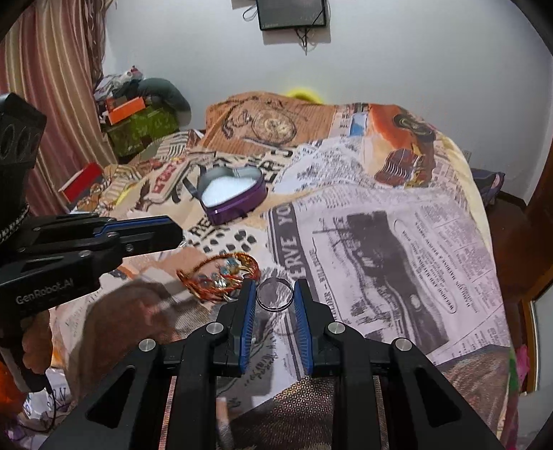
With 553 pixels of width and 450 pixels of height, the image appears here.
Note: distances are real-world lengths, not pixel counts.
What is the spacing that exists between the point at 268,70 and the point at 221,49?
376 mm

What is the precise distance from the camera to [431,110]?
1.004m

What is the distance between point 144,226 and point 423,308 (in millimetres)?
223

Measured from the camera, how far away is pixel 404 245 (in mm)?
215

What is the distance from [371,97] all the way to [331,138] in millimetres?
1023

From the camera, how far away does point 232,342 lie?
0.071 m

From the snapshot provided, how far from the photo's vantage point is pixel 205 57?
1.176 m

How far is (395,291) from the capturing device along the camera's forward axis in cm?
16.7

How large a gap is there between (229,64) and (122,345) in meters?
1.613

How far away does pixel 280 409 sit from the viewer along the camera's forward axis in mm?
84

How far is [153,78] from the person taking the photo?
1178mm

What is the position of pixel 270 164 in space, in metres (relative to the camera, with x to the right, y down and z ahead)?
(-0.010, -0.105, 0.375)

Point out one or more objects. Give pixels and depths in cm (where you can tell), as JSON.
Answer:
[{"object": "purple heart-shaped tin", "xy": [230, 196], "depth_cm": 29.7}, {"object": "silver ring", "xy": [274, 295]}]

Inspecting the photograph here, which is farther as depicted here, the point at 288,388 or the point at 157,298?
the point at 157,298

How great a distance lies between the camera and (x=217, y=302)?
16.1cm

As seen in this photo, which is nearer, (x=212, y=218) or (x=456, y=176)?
(x=212, y=218)

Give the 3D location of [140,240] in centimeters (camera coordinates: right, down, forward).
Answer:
(-7.8, 0.9, 11.0)

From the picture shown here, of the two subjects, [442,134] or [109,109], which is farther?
[109,109]
